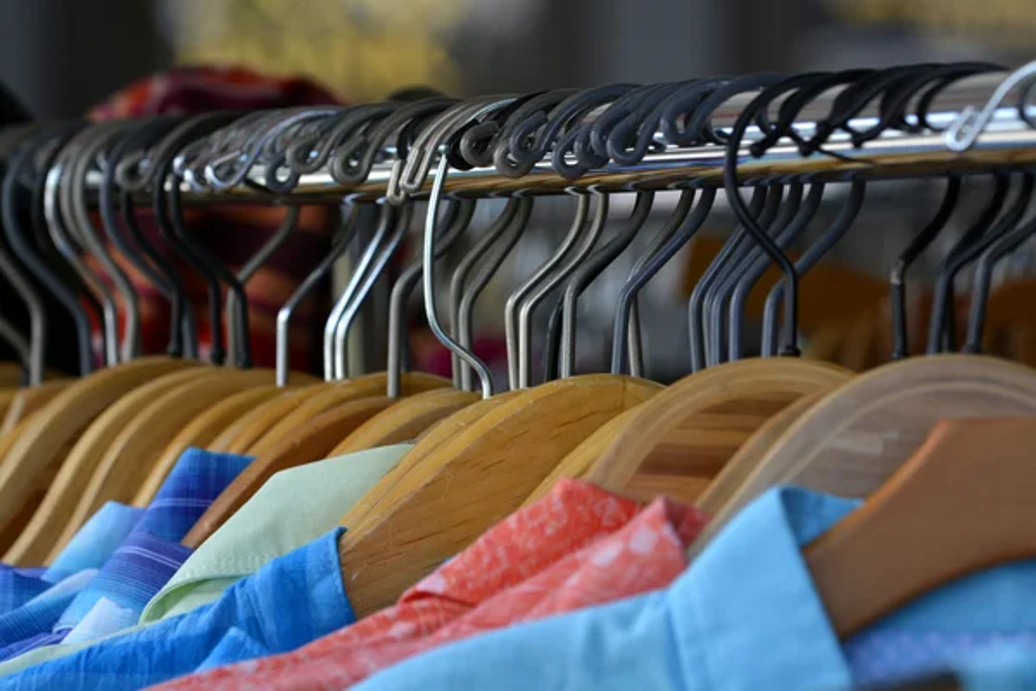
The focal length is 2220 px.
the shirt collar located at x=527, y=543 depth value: 91.0 cm
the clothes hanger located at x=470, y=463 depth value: 98.4 cm
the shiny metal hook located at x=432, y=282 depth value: 104.7 cm
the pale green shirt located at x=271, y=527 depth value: 101.7 cm
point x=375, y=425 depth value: 107.9 cm
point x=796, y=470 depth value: 88.5 cm
